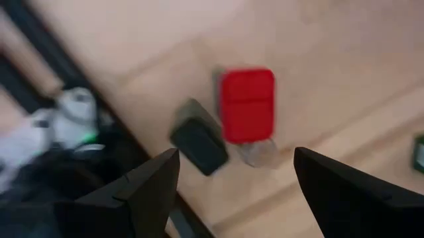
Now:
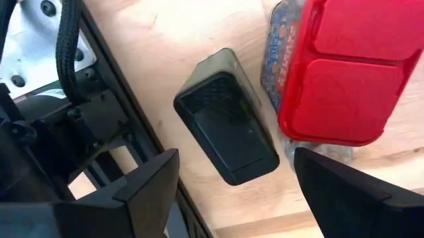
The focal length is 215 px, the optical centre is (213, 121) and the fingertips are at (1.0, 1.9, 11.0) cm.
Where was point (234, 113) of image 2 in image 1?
[200, 136]
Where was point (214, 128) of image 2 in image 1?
[193, 146]
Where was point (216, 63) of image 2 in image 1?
[186, 112]
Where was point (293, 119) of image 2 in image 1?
[231, 133]
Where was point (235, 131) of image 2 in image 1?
[203, 144]
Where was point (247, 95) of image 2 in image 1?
[204, 124]
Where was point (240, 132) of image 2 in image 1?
[205, 144]
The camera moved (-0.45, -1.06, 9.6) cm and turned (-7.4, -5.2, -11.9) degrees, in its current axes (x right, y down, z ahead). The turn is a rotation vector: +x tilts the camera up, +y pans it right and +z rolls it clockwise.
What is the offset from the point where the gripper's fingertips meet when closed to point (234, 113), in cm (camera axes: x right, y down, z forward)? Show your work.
In image 1: (200, 136)
Lens distortion: small
Without the rotation = (200, 136) rotated by (7.4, 5.2, 11.9) degrees = (219, 107)
Parallax in x = 219 - 234 = -15 px
Pixels from centre = 219 - 213 = 6 px
Depth = (focal length * move right - pixels from centre * move ahead) / parallax = (215 * (-0.45) - 6 * 9.6) / (-15) = (-96.75 - 57.6) / (-15) = -154.35 / (-15) = 10.3 cm
Right of the camera = (x - centre x) * depth / focal length = (234 - 213) * 10.3 / 215 = 1.0 cm
Down from the camera = (y - centre y) * depth / focal length = (113 - 121) * 10.3 / 215 = -0.4 cm
Offset = (right, down, depth) - fingertips = (1.0, -0.4, 10.3) - (1.0, 1.9, 11.0) = (0.0, -2.3, -0.7) cm
Would closing now pinch that exact spot? no
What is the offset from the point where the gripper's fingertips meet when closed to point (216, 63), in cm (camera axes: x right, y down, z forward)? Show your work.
In image 1: (186, 112)
Lens distortion: small, but there's too little parallax to triangulate reliably
Depth by eye ~ 12.1 cm
Right of the camera = (x - centre x) * depth / focal length = (216 - 213) * 12.1 / 215 = 0.2 cm
Down from the camera = (y - centre y) * depth / focal length = (63 - 121) * 12.1 / 215 = -3.3 cm
Offset = (right, down, depth) - fingertips = (0.2, -3.3, 12.1) - (1.0, 1.9, 11.0) = (-0.8, -5.2, 1.1) cm
Would closing now pinch that exact spot? no
